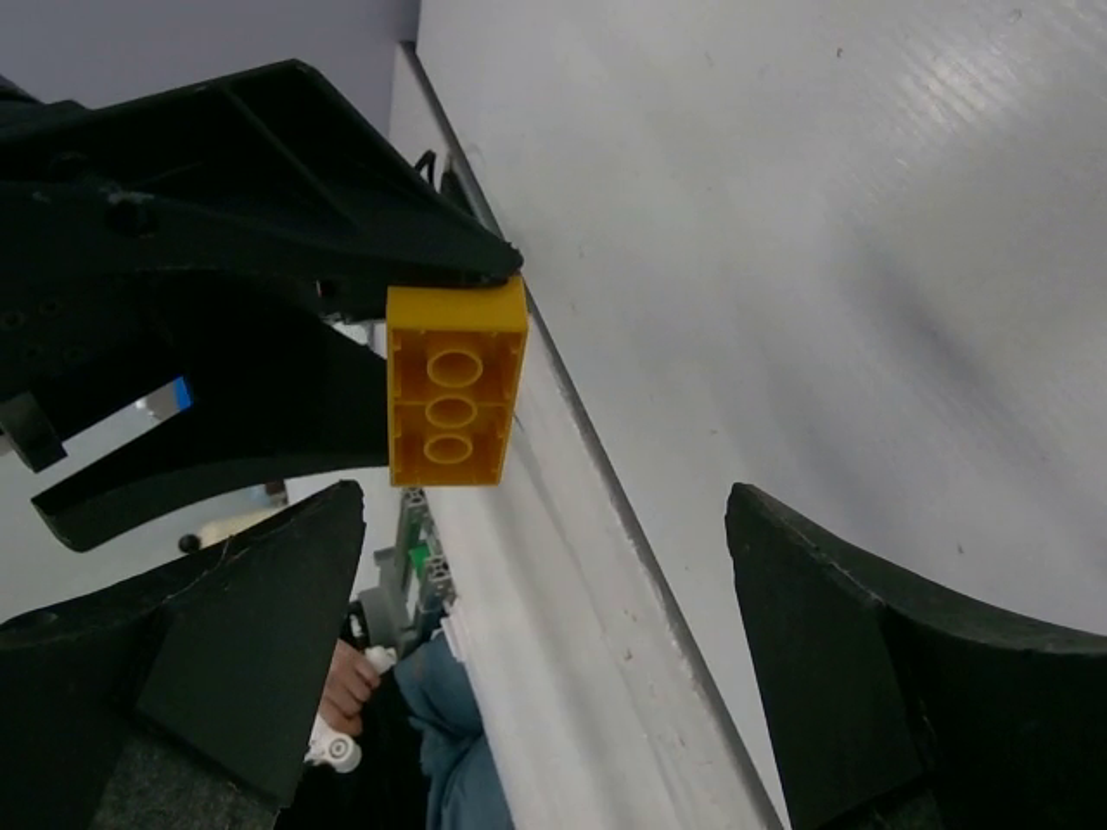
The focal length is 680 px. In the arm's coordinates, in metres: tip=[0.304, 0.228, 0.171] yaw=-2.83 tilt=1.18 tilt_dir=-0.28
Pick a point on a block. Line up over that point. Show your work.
Block: pixel (455, 341)
Spot straight below the gripper: (997, 398)
Error right in the image ~ -0.022 m
Error up in the image ~ 0.031 m
Image right, in the arm's axes = (cos(yaw), sin(yaw)) = (cos(-2.83), sin(-2.83)) = (-0.952, -0.307)
Image up, in the arm's axes = (-sin(yaw), cos(yaw)) = (0.307, -0.952)
Move = error right * image right + error up * image up = -0.022 * (-0.952, -0.307) + 0.031 * (0.307, -0.952) = (0.030, -0.023) m
New position = tip + move = (0.304, 0.228) + (0.030, -0.023) = (0.334, 0.205) m
Length of the move = sqrt(0.030**2 + (-0.023)**2) = 0.038 m
Lined up to begin with (within 0.02 m)? 0.038 >= 0.02, so no
